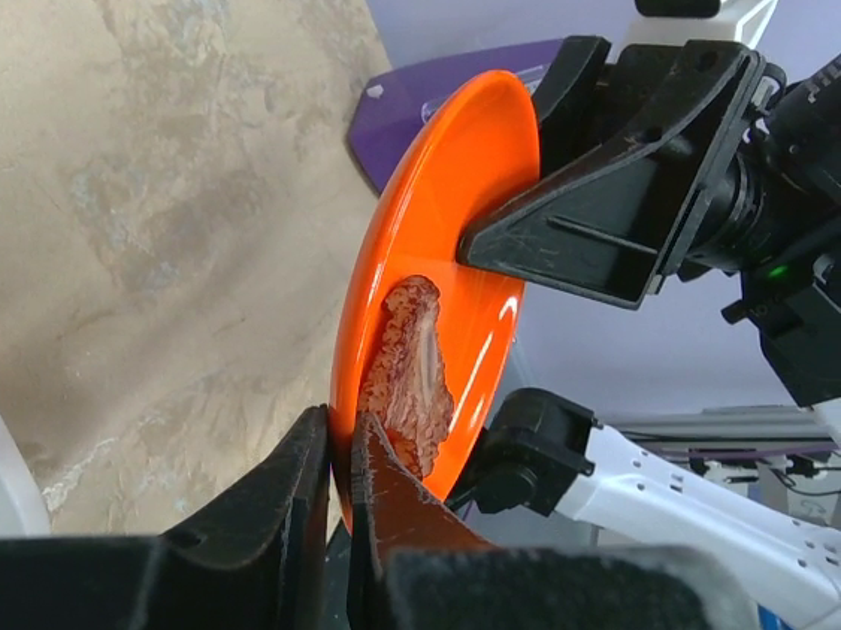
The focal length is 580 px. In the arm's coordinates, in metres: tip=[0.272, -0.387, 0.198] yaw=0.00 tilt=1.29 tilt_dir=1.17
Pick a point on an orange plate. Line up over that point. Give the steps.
Orange plate: pixel (474, 156)
Spot straight below the gripper: (7, 439)
Offset right in the image ≈ 0.041 m
Offset up in the image ≈ 0.086 m
Image right, in the arm's axes = (cos(yaw), sin(yaw)) = (cos(0.00), sin(0.00)) = (1.000, 0.000)
Image up, in the arm's axes = (-sin(yaw), cos(yaw)) = (0.000, 1.000)
Move = offset right · image right + offset up · image up = 0.041 · (1.000, 0.000) + 0.086 · (0.000, 1.000) = (0.041, 0.086) m
Goal = tip + move = (0.272, -0.387) + (0.041, 0.086) = (0.313, -0.301) m
Distance to move = √(0.041² + 0.086²) = 0.095 m
Lined up before the move (within 0.02 m)? 0.095 ≥ 0.02, so no
